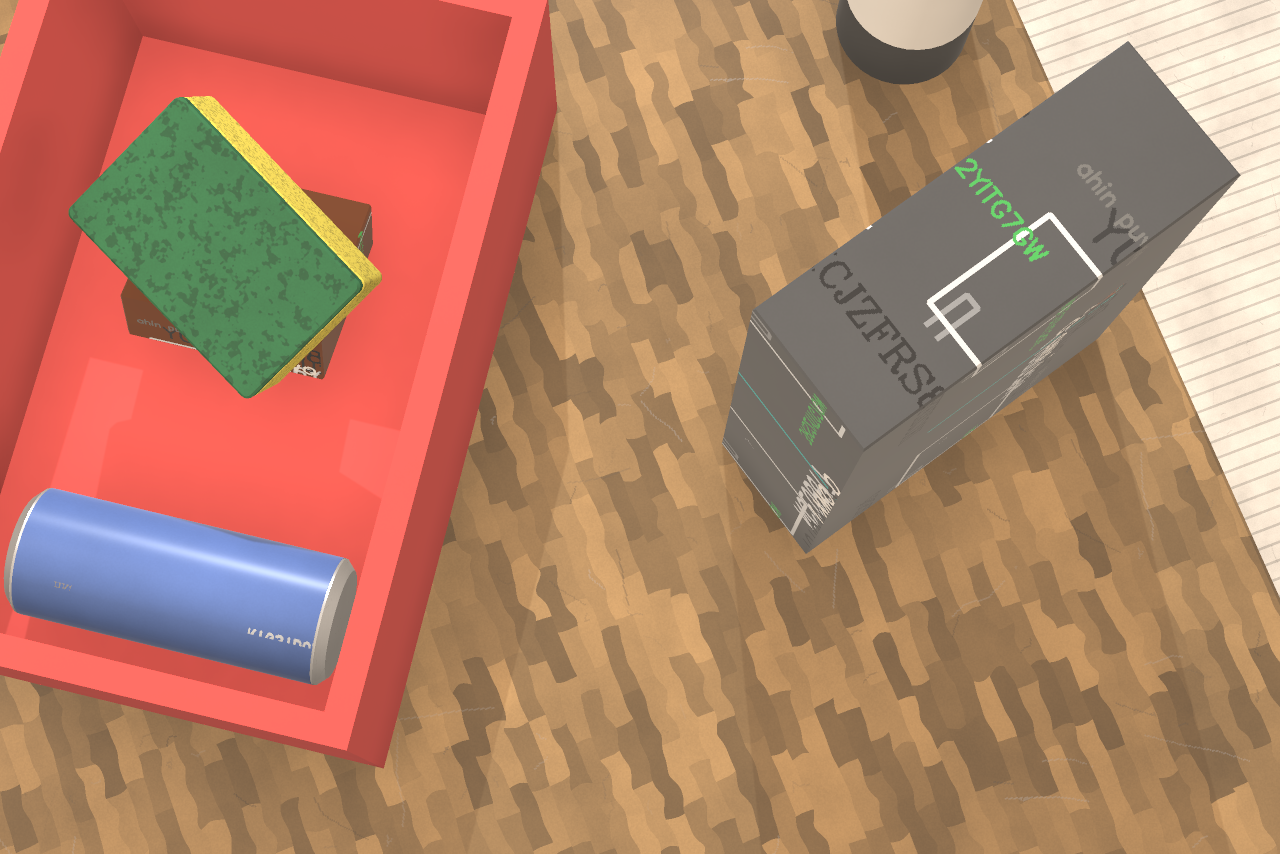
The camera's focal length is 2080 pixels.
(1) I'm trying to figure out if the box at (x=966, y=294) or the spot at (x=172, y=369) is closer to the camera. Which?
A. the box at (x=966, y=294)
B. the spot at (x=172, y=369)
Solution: A.
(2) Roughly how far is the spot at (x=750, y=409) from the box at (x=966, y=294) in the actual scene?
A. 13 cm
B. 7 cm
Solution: A.
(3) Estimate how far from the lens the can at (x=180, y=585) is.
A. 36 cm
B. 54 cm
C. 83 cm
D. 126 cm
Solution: C.
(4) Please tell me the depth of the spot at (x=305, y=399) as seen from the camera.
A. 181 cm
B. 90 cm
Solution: B.
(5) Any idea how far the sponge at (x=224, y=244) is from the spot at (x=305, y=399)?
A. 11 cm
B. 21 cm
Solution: A.
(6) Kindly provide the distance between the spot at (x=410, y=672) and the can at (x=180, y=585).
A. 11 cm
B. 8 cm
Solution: A.
